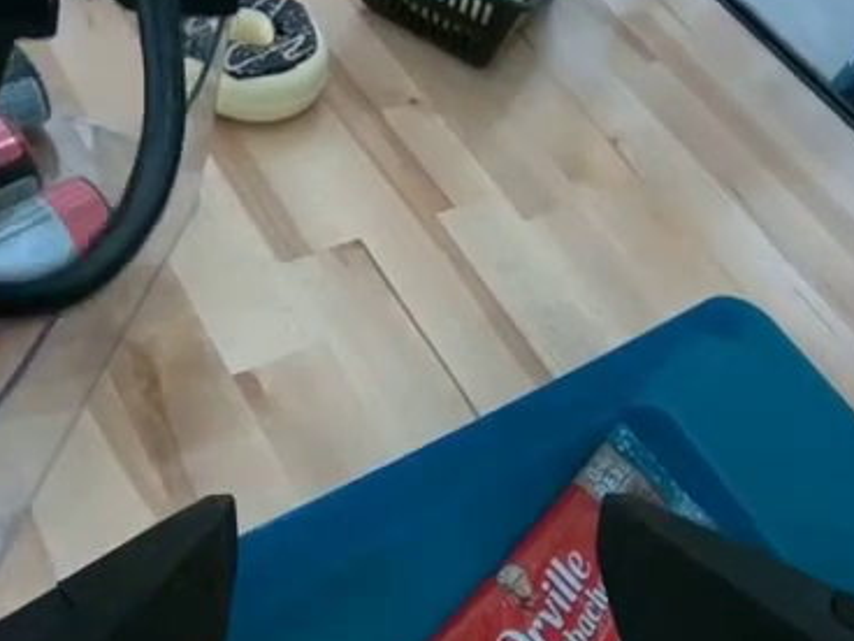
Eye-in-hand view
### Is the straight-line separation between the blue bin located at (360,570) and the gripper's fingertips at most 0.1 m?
No

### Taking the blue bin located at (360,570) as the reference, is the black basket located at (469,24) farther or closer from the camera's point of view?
Farther

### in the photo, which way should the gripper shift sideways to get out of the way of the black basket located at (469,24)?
Left

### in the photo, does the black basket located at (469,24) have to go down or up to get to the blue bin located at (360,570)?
Down

